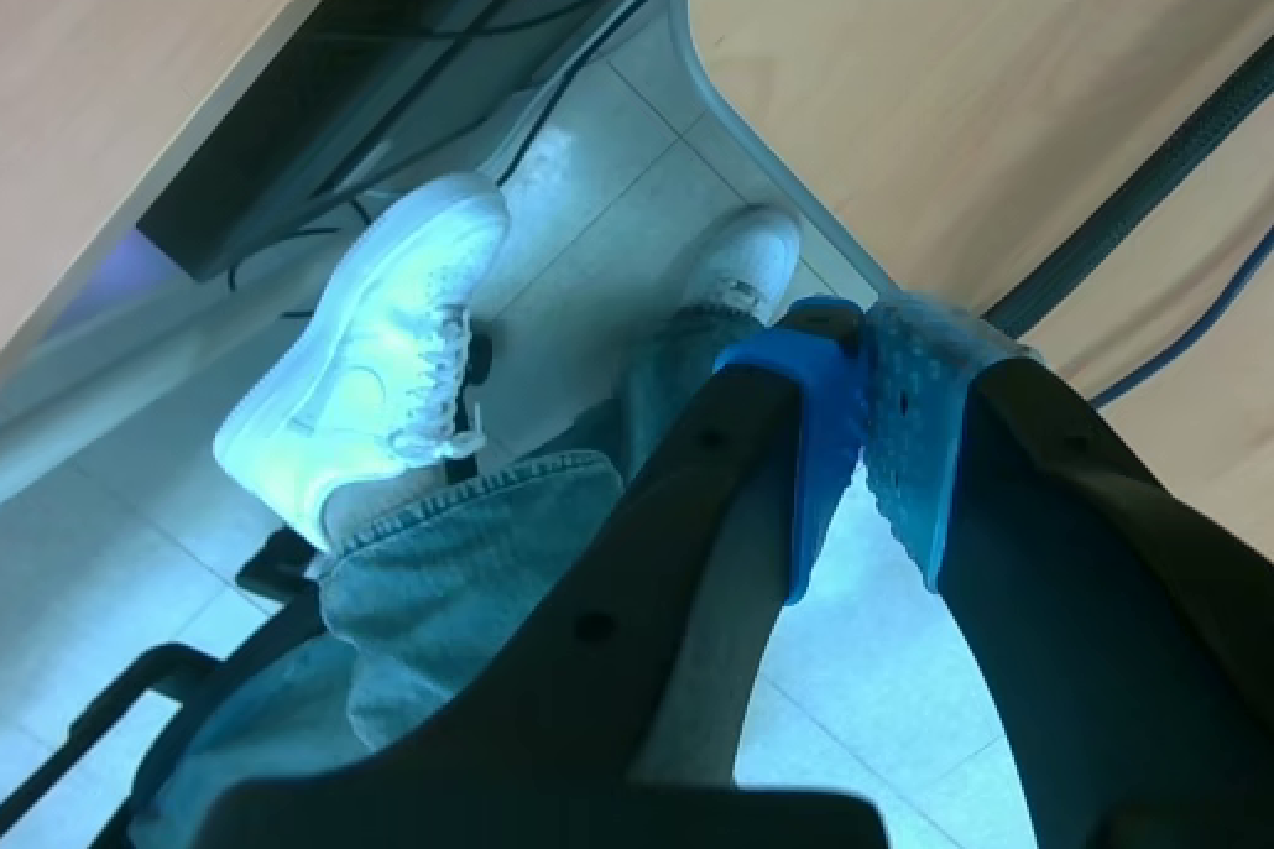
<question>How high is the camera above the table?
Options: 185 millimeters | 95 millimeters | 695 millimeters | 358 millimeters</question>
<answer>358 millimeters</answer>
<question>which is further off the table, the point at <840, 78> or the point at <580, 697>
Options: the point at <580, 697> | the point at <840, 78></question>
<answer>the point at <580, 697></answer>
